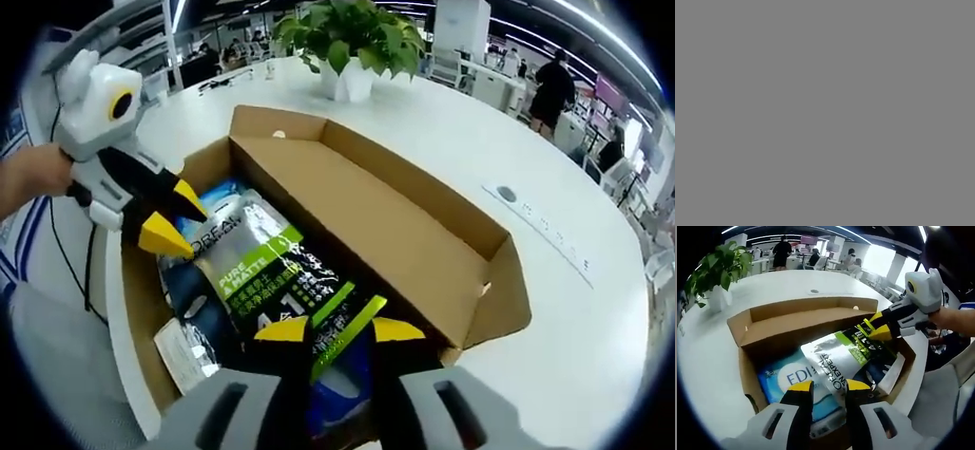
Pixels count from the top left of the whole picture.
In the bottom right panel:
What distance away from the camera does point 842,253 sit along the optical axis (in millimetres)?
4122

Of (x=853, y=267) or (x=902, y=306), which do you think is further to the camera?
(x=853, y=267)

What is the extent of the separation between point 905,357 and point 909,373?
0.072 metres

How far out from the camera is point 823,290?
472 mm

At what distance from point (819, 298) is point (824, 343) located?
0.190m

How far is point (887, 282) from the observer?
9.780 feet

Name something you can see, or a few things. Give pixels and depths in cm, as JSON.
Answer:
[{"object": "cardboard box", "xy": [793, 326], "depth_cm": 14.3}]

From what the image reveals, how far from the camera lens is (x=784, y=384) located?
121 millimetres

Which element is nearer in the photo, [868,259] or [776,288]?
[776,288]

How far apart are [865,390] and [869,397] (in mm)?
12

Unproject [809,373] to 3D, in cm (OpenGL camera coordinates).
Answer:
(-2.9, -5.3, -13.7)

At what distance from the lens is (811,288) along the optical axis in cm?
46.6

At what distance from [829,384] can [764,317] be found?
0.225 metres

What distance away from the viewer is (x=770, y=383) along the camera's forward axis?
11.6 centimetres

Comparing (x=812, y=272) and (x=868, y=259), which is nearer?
(x=812, y=272)

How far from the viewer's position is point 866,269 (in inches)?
159.74

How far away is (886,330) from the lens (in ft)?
0.521

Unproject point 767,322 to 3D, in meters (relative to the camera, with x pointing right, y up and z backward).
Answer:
(-0.135, 0.032, -0.183)
